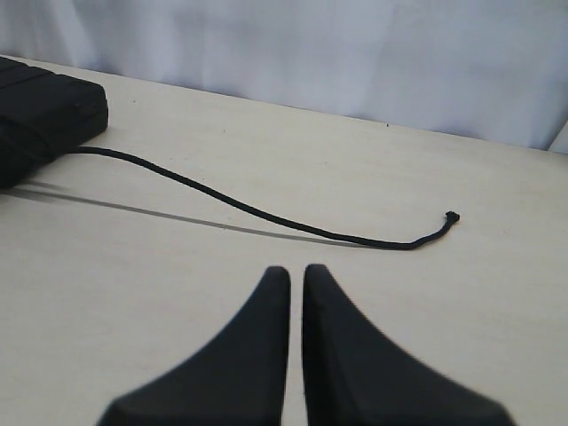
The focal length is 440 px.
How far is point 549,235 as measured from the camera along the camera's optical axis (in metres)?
0.52

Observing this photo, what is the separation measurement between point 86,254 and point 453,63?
567 mm

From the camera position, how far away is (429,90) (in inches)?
26.99

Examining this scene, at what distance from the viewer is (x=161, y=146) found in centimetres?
53.9

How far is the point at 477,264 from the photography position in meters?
0.45

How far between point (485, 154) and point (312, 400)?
2.195 feet

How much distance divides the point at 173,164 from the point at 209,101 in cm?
19.8

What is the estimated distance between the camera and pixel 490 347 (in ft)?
1.18

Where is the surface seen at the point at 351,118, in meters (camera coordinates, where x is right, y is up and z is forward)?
(0.111, 0.126, 0.716)

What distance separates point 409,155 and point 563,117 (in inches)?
10.78

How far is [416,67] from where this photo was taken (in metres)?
0.67

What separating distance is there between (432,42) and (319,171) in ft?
0.90

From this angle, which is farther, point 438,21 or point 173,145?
point 438,21

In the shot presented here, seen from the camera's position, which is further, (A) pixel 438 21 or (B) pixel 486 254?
(A) pixel 438 21

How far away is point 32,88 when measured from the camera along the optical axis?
48.3 cm

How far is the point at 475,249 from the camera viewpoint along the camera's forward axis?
468 millimetres

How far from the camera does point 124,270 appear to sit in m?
0.36

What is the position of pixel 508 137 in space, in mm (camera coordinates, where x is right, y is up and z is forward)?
(368, 95, 722)

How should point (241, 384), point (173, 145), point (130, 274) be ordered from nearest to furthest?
point (241, 384) → point (130, 274) → point (173, 145)

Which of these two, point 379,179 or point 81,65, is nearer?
point 379,179

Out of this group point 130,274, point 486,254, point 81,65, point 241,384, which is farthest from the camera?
point 81,65

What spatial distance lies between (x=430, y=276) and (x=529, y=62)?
0.42 m

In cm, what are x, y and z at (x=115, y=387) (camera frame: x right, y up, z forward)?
(-10.7, -12.3, 28.2)
